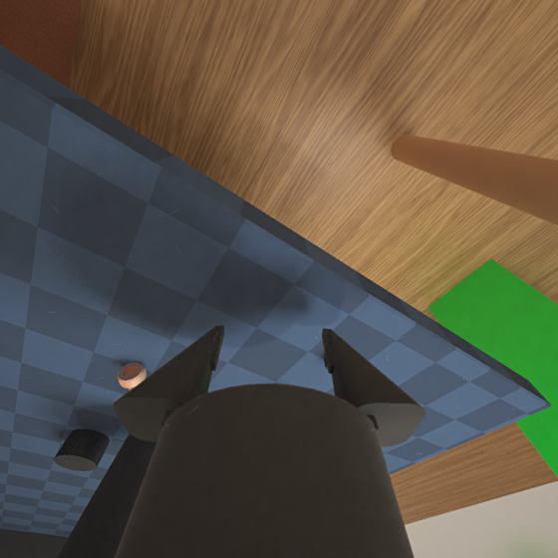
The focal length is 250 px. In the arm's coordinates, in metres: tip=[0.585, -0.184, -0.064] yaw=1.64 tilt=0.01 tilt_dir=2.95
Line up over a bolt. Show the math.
Bolt: pixel (132, 375)
Going straight down, the gripper lands at: (274, 311)
Gap right in the picture: about -0.107 m
Gap up in the picture: about -0.060 m
Picture right, in the arm's axes = (cos(yaw), sin(yaw)) = (cos(1.64), sin(1.64)) = (-0.069, 0.998)
Picture up, in the arm's axes = (-sin(yaw), cos(yaw)) = (-0.998, -0.069)
Move = gap right * picture right + gap up * picture up = -0.107 * (-0.069, 0.998) + (-0.060) * (-0.998, -0.069) = (0.067, -0.103) m
Target = tip + move = (0.585, -0.184) + (0.067, -0.103) = (0.652, -0.287) m
Distance to move = sqrt(0.067^2 + (-0.103)^2) = 0.123 m
Already lined up (within 0.02 m)? 0.123 >= 0.02, so no
